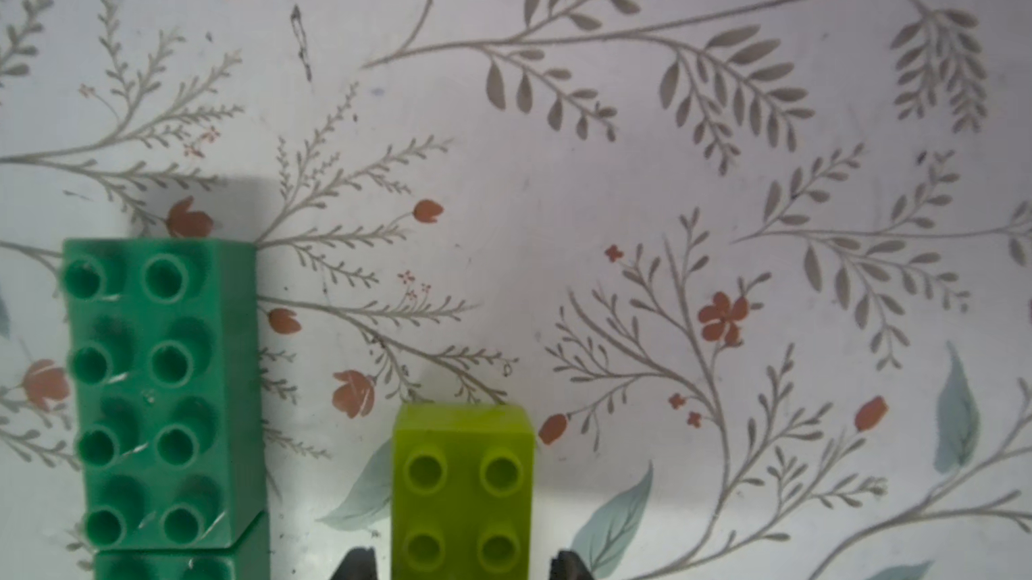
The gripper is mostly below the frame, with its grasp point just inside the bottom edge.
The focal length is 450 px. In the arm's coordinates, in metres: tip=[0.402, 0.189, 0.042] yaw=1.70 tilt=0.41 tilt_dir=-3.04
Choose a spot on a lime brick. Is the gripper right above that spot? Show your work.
Lime brick: pixel (458, 479)
Spot straight below the gripper: (465, 576)
Offset right in the image: about -0.002 m
Offset up in the image: about 0.019 m
Image right, in the arm's axes = (cos(yaw), sin(yaw)) = (cos(1.70), sin(1.70)) = (-0.129, 0.992)
Image up, in the arm's axes = (-sin(yaw), cos(yaw)) = (-0.992, -0.129)
Move = offset right * image right + offset up * image up = -0.002 * (-0.129, 0.992) + 0.019 * (-0.992, -0.129) = (-0.019, -0.004) m
Goal = tip + move = (0.402, 0.189) + (-0.019, -0.004) = (0.383, 0.185) m
Distance to move = sqrt((-0.019)^2 + (-0.004)^2) = 0.019 m
Lined up (within 0.02 m)? 0.019 < 0.02, so yes
